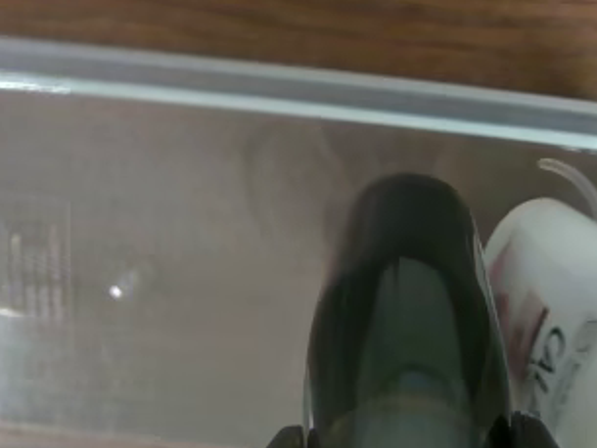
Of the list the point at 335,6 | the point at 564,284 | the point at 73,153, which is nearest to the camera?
the point at 564,284

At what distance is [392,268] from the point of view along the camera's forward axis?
11.4 centimetres

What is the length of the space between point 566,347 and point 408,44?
10.1 centimetres

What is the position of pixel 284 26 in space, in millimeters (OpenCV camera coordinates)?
(-3, -56, 181)

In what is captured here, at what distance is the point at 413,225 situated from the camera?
12.6cm

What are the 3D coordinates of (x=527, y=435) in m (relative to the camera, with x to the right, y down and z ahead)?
(0.031, 0.028, 0.082)

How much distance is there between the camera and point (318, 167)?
18.9cm

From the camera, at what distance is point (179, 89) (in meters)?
0.190

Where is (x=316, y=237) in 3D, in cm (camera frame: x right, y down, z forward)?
(0.6, 0.4, 19.4)

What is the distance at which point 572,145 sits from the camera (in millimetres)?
181

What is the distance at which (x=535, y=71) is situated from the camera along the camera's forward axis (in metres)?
0.172

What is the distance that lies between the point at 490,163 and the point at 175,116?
0.094 metres

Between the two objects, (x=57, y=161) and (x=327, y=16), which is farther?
(x=57, y=161)

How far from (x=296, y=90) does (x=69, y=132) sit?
0.228 feet

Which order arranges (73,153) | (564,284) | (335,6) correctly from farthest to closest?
(73,153) > (335,6) > (564,284)

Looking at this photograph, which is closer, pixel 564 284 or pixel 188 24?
pixel 564 284

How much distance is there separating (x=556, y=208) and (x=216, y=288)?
4.15 inches

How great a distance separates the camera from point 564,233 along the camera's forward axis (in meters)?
0.143

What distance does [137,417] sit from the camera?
0.218 metres

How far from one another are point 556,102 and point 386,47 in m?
0.051

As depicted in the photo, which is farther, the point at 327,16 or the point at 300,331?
the point at 300,331

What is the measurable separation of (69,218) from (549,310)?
147 millimetres

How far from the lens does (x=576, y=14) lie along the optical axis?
0.168 m
